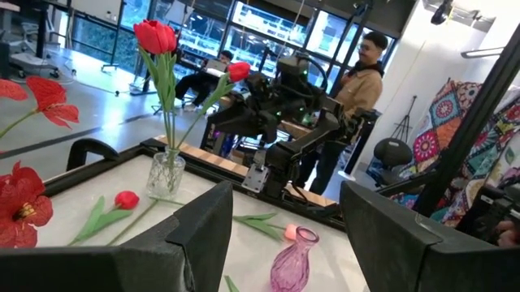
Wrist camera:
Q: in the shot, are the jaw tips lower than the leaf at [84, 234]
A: no
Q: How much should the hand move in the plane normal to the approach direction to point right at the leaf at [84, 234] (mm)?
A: left by 272mm, down by 193mm
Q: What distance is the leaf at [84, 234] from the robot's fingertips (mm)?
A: 398mm
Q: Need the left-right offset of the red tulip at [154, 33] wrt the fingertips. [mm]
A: left by 176mm
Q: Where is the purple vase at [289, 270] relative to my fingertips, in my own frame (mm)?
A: right by 30mm, down by 257mm, forward by 216mm
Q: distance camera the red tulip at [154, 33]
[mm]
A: 397mm
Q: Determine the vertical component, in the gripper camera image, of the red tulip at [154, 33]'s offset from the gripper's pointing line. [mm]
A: up by 84mm
